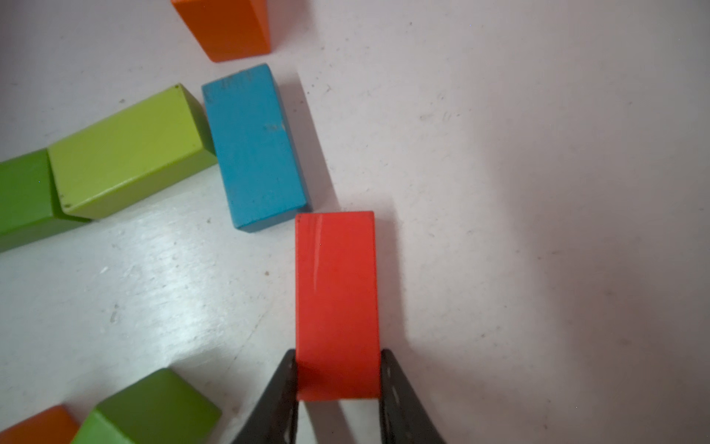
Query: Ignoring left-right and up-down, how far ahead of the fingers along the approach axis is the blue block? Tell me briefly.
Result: Looks like 3.6 centimetres.
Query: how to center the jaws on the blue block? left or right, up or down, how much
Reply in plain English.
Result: 3.6 centimetres to the left and 6.9 centimetres up, then it's aligned.
